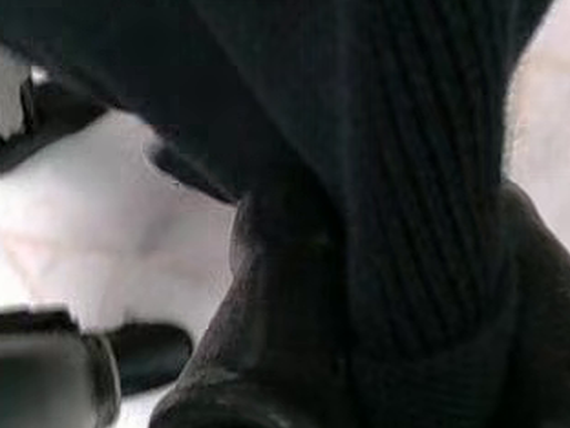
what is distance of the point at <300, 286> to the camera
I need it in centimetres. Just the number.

6.4

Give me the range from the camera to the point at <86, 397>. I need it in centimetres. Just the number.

39.4

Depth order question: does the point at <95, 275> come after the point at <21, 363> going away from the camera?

yes

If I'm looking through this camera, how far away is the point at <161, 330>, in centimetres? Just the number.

66.5

